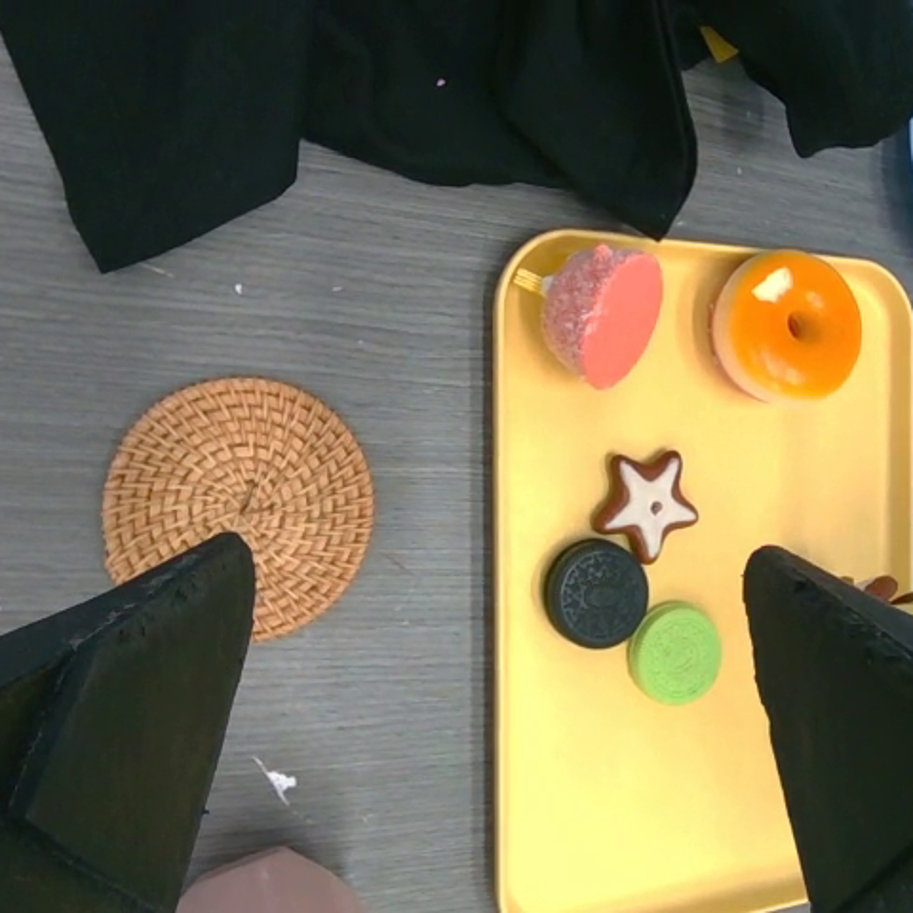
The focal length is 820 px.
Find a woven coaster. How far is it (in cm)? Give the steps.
Position in the image: (242, 461)
Edges: (119, 449), (363, 551)
Apparent size = sqrt((363 - 119)^2 + (551 - 449)^2) = 264 px
Physical size: about 9.5 cm
Distance = focal length * physical size / apparent size = 820 * 9.5 / 264 = 29.5 cm
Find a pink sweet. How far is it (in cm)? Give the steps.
Position in the image: (605, 293)
Edges: (575, 371), (623, 251)
Apparent size = sqrt((623 - 575)^2 + (371 - 251)^2) = 129 px
Physical size: about 4.8 cm
Distance = focal length * physical size / apparent size = 820 * 4.8 / 129 = 30.5 cm
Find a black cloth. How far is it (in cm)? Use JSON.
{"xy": [459, 90], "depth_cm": 31.1}
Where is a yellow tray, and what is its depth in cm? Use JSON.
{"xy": [640, 790], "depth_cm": 36.7}
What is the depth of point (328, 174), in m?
0.316
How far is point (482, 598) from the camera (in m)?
0.341
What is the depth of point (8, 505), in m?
0.280
